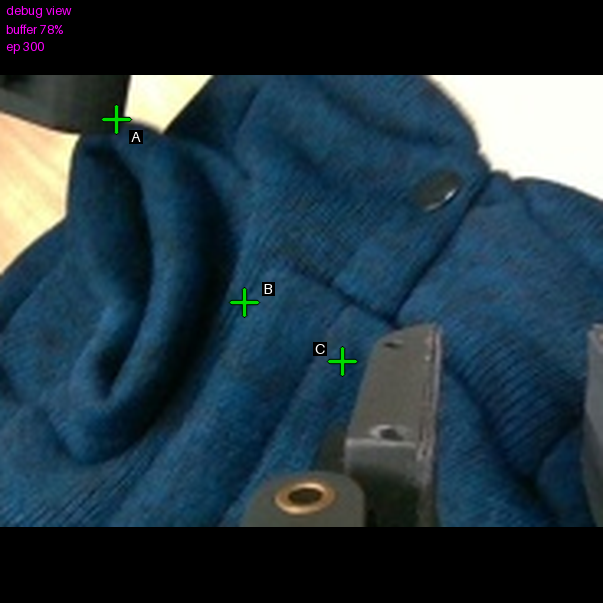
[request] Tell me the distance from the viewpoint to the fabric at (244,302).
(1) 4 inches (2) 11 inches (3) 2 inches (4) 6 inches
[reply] (4)
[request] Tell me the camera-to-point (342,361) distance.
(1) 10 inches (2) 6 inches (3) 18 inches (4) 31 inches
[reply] (2)
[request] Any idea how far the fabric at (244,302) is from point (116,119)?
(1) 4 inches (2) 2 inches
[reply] (2)
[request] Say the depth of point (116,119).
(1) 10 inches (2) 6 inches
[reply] (2)
